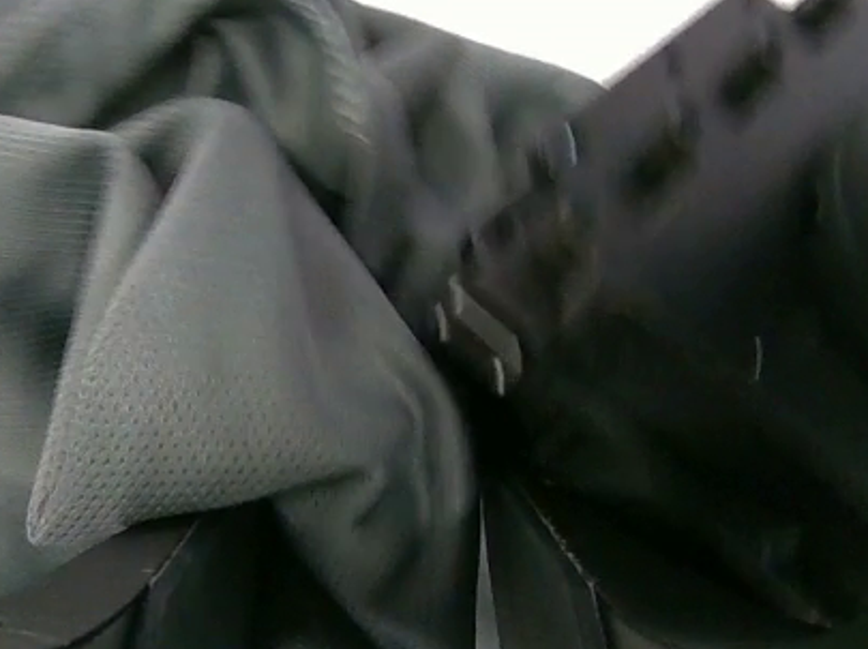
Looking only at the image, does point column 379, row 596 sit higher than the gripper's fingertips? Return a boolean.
False

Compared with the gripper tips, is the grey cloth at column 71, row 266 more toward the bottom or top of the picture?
Top

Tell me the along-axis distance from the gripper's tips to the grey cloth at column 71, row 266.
Approximately 0.2 inches

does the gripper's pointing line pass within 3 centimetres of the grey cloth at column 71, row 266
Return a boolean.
False

